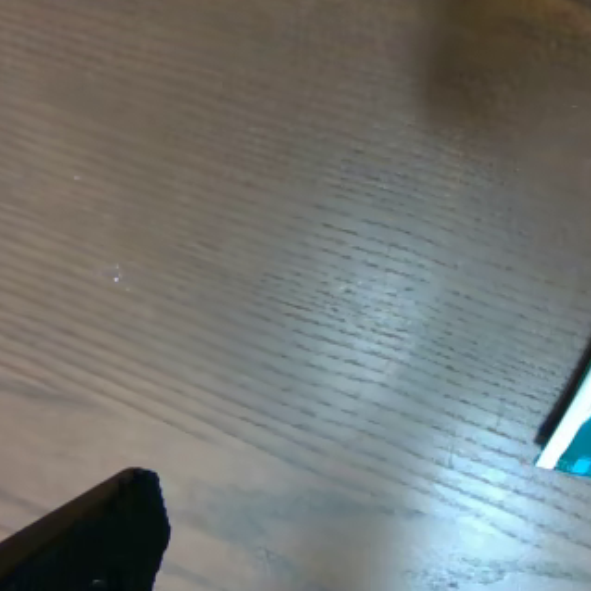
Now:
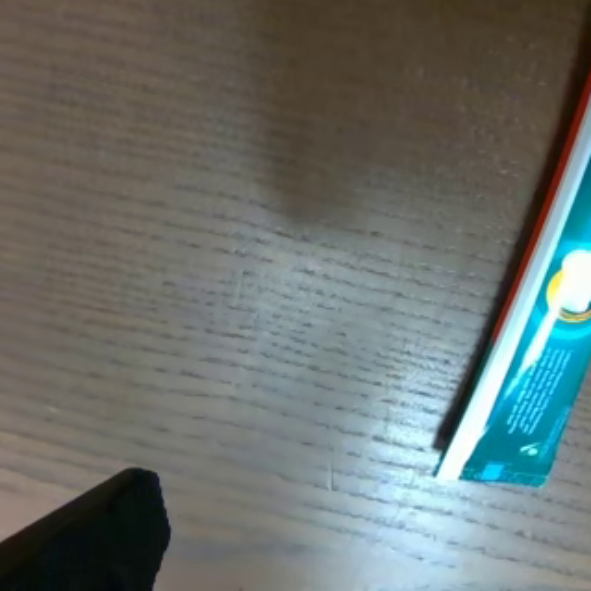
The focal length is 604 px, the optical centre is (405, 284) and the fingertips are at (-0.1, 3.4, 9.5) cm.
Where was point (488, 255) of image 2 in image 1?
out of view
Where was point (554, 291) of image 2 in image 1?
out of view
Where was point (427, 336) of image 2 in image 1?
[539, 350]
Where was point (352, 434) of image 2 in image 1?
[471, 423]
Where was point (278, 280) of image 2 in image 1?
[431, 297]
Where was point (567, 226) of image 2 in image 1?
out of view
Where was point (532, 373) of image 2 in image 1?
out of view
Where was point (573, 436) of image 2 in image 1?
out of view
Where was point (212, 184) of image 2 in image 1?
[392, 221]
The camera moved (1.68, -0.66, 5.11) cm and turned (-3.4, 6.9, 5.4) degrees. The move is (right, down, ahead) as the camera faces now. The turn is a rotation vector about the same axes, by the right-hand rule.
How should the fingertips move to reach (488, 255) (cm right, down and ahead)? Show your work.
Match in image 1: out of view, so can't triangulate
Estimated depth ≈ 15.3 cm
Right of the camera = (x − centre x) × depth / focal length = (488 − 405) × 15.3 / 604 = 2.1 cm
Down from the camera = (y − centre y) × depth / focal length = (255 − 284) × 15.3 / 604 = -0.7 cm
From the fingertips = (right, down, depth) − fingertips = (2.1, -0.7, 15.3) − (-0.1, 3.4, 9.5) = (2.2, -4.1, 5.8) cm
Is that point where the fingertips would close? no
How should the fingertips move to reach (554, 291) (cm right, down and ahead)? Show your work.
Match in image 1: out of view, so can't triangulate
Estimated depth ≈ 13.7 cm
Right of the camera = (x − centre x) × depth / focal length = (554 − 405) × 13.7 / 604 = 3.4 cm
Down from the camera = (y − centre y) × depth / focal length = (291 − 284) × 13.7 / 604 = 0.2 cm
From the fingertips = (right, down, depth) − fingertips = (3.4, 0.2, 13.7) − (-0.1, 3.4, 9.5) = (3.5, -3.2, 4.2) cm
Is that point where the fingertips would close? no
